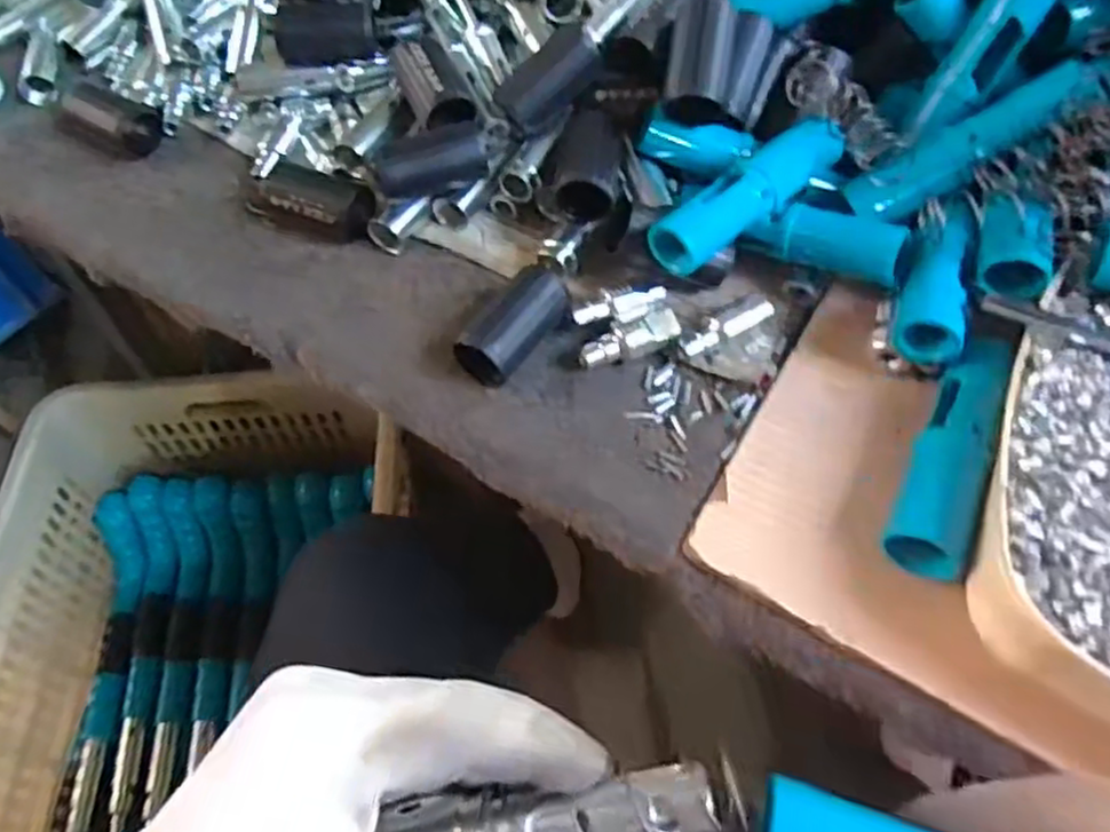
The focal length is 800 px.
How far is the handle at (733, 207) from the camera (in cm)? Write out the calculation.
Edge pixels: (656, 262), (839, 127)
Real size ≈ 11.7 cm
Size in pixels = √((839 - 656)² + (262 - 127)²) = 227 px
Distance from the camera = focal length · real size / size in pixels = 800 · 11.7 / 227 = 41.2 cm
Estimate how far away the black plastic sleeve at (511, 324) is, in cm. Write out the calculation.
Edge pixels: (561, 268), (465, 372)
Real size ≈ 7.3 cm
Size in pixels = √((561 - 465)² + (372 - 268)²) = 142 px
Distance from the camera = focal length · real size / size in pixels = 800 · 7.3 / 142 = 41.1 cm
